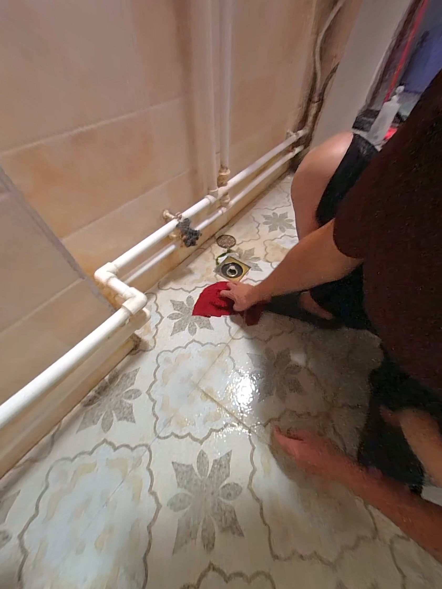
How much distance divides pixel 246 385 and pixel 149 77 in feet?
2.67

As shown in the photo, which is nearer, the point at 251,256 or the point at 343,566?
the point at 343,566

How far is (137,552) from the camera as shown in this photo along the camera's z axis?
372 mm

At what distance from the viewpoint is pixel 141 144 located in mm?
451

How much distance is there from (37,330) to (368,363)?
66.7 cm

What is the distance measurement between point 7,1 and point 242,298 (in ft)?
1.97

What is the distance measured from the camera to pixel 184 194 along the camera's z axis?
62.7cm

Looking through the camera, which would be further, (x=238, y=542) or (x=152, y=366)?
(x=152, y=366)

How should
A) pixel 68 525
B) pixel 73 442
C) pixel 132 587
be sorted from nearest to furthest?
pixel 132 587
pixel 68 525
pixel 73 442

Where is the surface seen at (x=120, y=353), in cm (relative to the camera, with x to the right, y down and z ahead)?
(-27.5, 16.2, 57.1)

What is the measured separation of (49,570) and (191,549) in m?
0.24

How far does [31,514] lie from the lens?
0.39 metres

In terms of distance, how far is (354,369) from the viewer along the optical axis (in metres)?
0.50

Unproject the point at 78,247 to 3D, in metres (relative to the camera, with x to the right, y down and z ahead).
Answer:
(-0.298, -0.097, 0.436)

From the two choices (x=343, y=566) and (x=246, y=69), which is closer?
(x=343, y=566)

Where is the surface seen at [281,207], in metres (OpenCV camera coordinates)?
(0.283, -0.411, 0.983)

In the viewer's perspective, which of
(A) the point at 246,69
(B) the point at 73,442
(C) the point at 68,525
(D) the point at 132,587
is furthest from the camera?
(A) the point at 246,69

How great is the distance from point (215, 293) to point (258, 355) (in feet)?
0.78

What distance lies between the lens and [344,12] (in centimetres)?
78.3

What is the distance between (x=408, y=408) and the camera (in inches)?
16.10

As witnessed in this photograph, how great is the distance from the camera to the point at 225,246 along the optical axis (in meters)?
0.84

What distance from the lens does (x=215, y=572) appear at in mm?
359

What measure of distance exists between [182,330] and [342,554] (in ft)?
1.79
